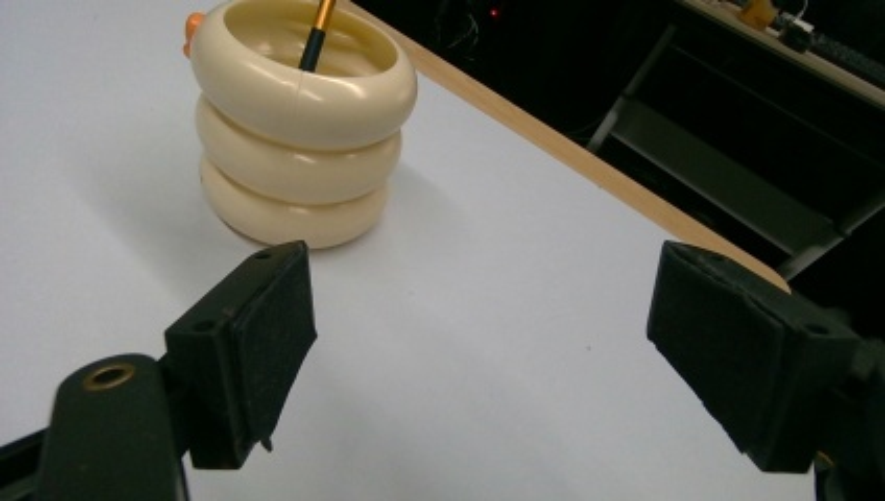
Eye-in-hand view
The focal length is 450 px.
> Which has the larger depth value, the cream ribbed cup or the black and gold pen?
The black and gold pen.
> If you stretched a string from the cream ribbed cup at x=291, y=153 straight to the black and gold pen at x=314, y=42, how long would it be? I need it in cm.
~7.0 centimeters.
